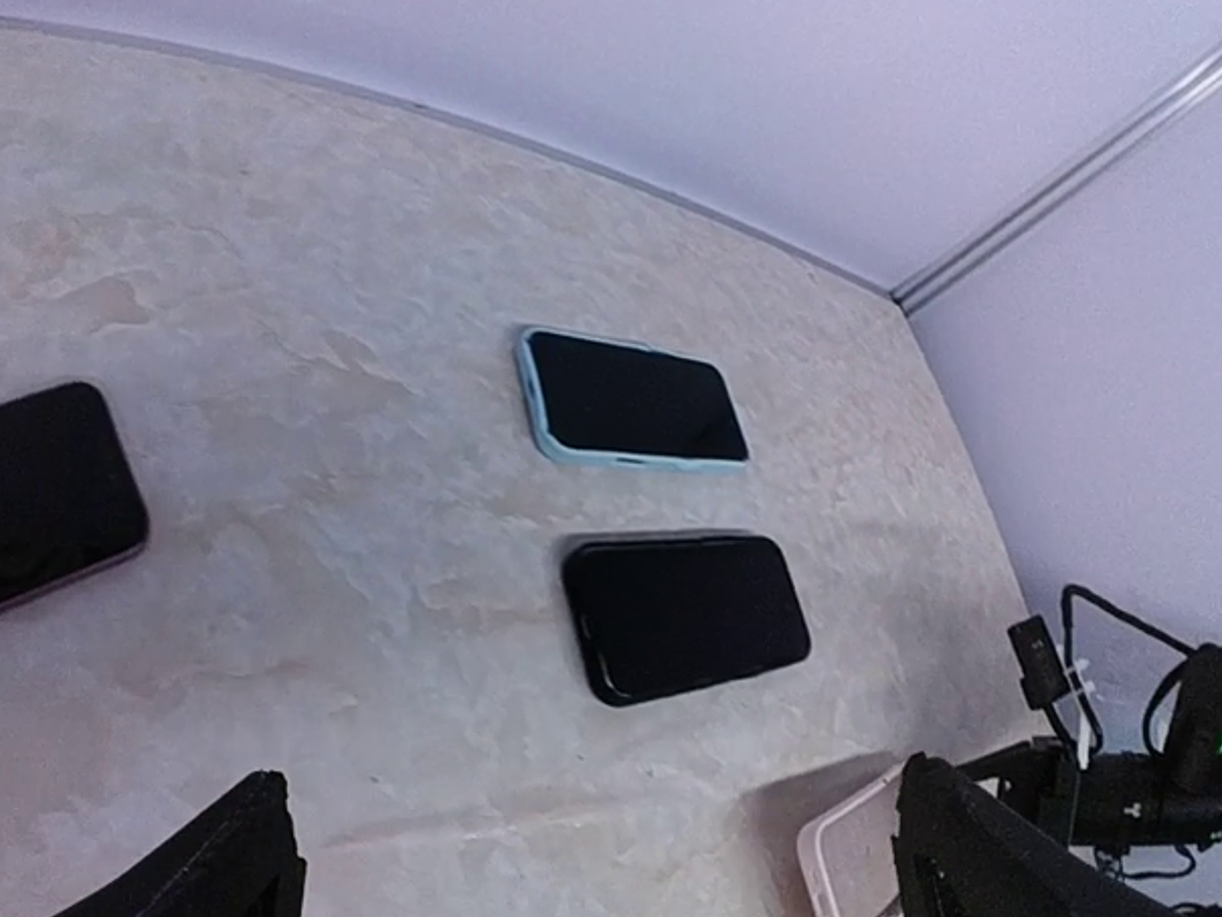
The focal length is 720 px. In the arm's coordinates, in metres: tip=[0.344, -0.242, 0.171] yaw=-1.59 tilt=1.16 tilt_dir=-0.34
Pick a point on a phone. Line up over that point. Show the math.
Phone: pixel (39, 494)
Going straight down, the gripper lands at: (308, 843)
Error right in the picture ≈ -0.117 m
Error up in the picture ≈ 0.091 m
Picture right, in the arm's axes = (cos(yaw), sin(yaw)) = (cos(-1.59), sin(-1.59)) = (-0.019, -1.000)
Picture up, in the arm's axes = (-sin(yaw), cos(yaw)) = (1.000, -0.019)
Move = error right × picture right + error up × picture up = -0.117 × (-0.019, -1.000) + 0.091 × (1.000, -0.019) = (0.093, 0.115) m
Target = tip + move = (0.344, -0.242) + (0.093, 0.115) = (0.437, -0.127) m
Length of the move = √(0.093² + 0.115²) = 0.148 m
Already lined up (within 0.02 m)? 0.148 ≥ 0.02, so no
